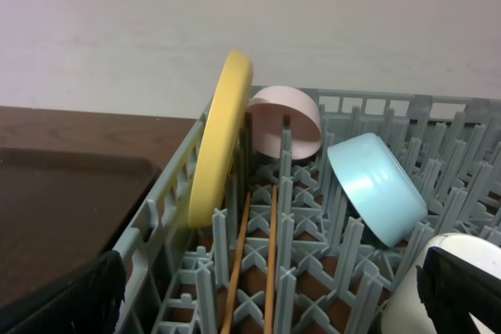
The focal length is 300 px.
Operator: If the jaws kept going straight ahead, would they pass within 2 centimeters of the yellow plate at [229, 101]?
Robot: no
